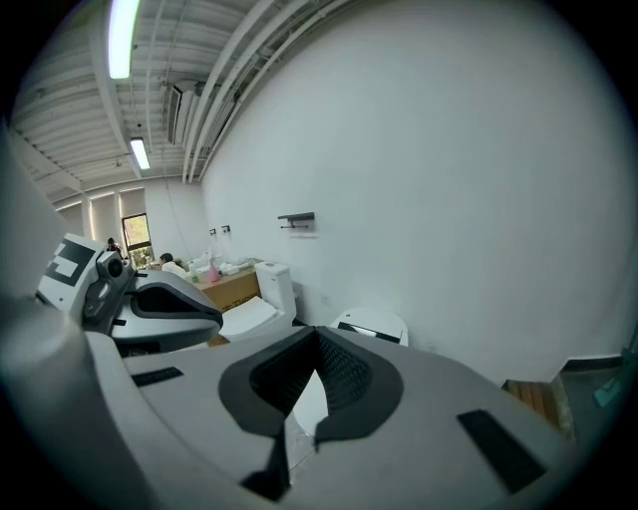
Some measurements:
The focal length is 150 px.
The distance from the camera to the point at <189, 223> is 3.442 meters.
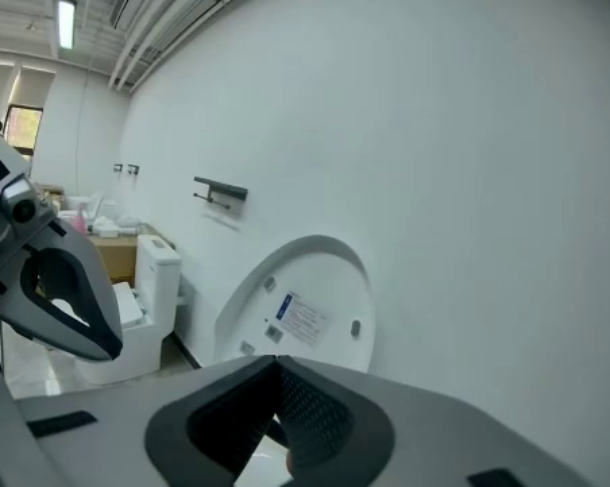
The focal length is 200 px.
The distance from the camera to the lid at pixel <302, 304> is 0.537 meters.
